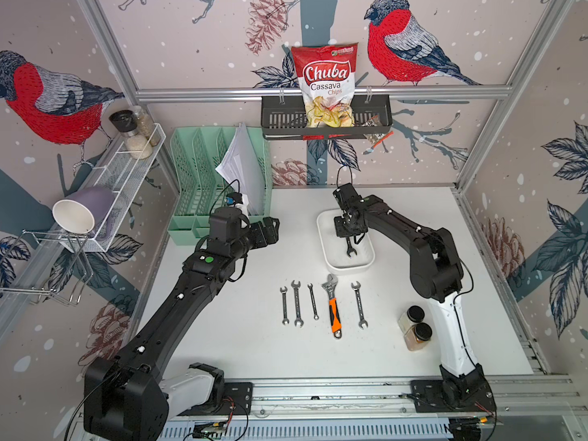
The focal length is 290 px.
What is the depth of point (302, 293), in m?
0.939
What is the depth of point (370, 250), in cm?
97.4
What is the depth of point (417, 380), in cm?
76.3
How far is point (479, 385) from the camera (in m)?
0.657
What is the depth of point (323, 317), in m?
0.885
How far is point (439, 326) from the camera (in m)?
0.643
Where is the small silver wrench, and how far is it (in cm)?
(285, 321), 87.5 cm
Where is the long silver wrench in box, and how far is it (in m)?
(363, 322), 0.873 m
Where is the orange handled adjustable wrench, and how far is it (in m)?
(336, 329), 0.857 m
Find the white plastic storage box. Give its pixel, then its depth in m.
(335, 251), 1.020 m
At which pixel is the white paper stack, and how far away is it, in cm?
(242, 164), 95.2 cm
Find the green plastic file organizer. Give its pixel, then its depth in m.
(196, 153), 1.043 m
